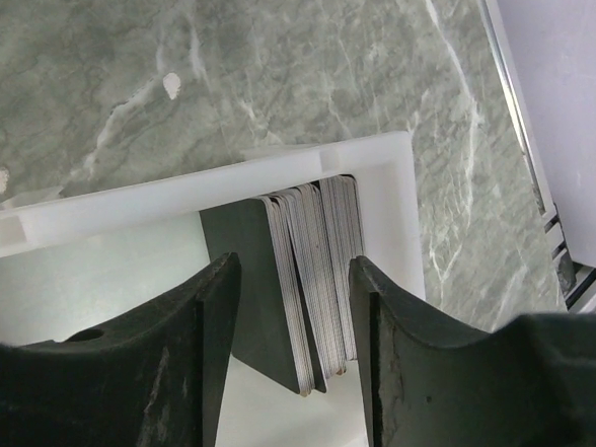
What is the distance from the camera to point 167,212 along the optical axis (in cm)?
11.0

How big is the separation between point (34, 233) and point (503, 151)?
0.920 ft

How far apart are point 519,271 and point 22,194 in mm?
322

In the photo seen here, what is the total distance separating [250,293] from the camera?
173 millimetres

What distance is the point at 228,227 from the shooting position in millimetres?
174

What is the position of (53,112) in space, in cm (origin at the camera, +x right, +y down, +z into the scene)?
(-9.9, -4.5, 16.1)

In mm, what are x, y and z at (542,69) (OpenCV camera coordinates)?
(185, -117, 291)

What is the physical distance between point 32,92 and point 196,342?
12.8 centimetres

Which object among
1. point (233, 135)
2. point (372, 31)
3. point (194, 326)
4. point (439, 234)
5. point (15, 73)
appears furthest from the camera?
point (439, 234)

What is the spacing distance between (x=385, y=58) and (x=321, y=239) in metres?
0.127

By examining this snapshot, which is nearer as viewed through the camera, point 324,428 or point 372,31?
point 324,428

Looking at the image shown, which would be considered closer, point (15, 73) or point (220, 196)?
point (220, 196)

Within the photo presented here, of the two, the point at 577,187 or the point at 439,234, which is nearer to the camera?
the point at 439,234

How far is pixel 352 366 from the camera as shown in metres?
0.186

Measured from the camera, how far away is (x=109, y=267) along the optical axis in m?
0.180

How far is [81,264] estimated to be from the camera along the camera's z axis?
17.5cm

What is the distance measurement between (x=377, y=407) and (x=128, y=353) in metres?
0.059

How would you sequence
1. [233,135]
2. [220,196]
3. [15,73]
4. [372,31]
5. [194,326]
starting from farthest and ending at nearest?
[372,31] > [233,135] > [15,73] > [220,196] > [194,326]

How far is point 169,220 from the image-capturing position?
0.615 ft

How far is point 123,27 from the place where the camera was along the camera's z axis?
0.166m

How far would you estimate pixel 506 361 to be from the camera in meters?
0.037

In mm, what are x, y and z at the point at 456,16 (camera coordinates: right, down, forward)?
(98, -128, 240)

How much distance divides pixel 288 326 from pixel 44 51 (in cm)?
14.5
